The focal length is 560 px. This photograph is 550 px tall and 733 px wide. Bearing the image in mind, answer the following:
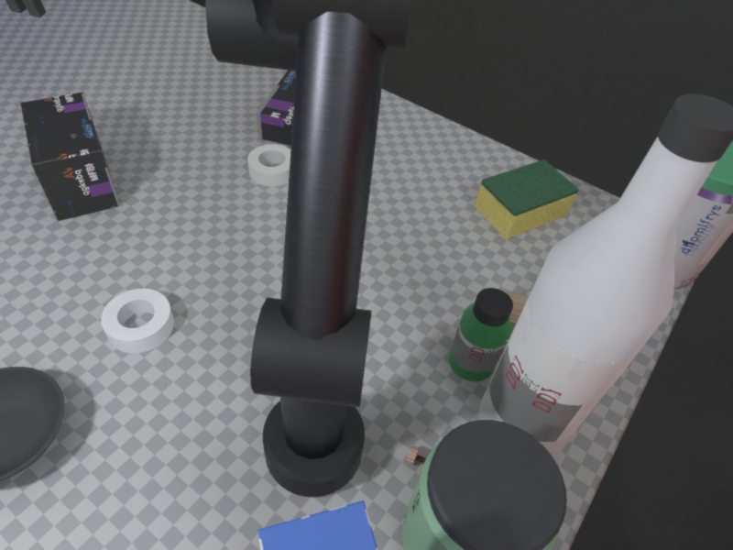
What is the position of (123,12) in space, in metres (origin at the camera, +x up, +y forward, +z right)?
(0.430, 0.917, -0.399)

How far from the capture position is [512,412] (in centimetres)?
41.8

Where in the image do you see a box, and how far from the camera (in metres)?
(68, 156), 0.550 metres

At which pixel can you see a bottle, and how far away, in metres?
(482, 335), 0.454 metres

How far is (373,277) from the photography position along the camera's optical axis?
574 mm

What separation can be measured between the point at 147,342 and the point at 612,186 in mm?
2045

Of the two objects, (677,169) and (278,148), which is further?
(278,148)

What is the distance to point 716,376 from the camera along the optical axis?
62.85 inches

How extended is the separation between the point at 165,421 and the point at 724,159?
0.540 metres

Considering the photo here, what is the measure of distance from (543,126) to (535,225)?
192.4cm

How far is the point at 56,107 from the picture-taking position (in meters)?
0.602

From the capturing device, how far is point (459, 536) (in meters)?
0.306

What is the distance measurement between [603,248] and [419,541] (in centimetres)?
21.2

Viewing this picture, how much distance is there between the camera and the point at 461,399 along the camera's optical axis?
1.601ft

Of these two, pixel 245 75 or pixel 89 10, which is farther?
pixel 89 10

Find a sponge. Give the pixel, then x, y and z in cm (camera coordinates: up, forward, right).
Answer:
(525, 198), at (8.4, 61.1, 17.4)

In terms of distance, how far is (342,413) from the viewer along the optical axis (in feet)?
1.248

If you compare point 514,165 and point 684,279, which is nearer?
point 684,279

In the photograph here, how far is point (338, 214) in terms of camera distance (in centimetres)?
29.3

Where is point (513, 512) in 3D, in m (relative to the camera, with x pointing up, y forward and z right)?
(-0.134, 0.315, 0.083)
